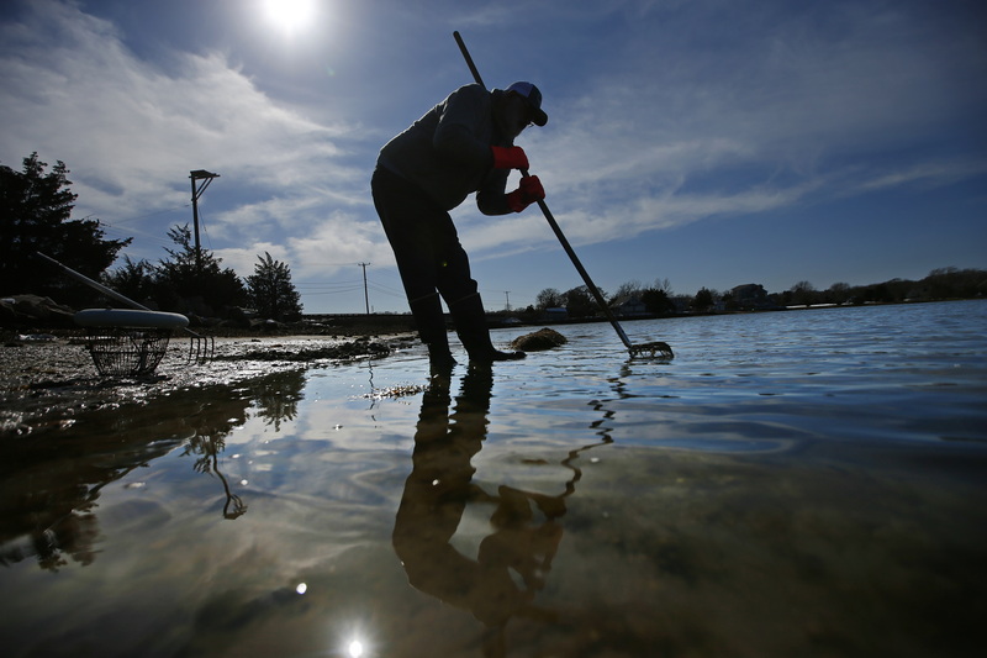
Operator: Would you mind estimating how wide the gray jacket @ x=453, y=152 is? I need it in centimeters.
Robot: 52.8 centimeters
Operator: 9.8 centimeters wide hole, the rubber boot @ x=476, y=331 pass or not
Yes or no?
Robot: No
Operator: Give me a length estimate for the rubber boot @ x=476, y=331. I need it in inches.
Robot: 13.5 inches
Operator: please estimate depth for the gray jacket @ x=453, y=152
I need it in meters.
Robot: 2.215 meters
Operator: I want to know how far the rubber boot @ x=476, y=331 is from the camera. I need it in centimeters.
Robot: 258.0 centimeters
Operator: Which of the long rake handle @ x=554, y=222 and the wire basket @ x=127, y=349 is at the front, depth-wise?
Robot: The wire basket
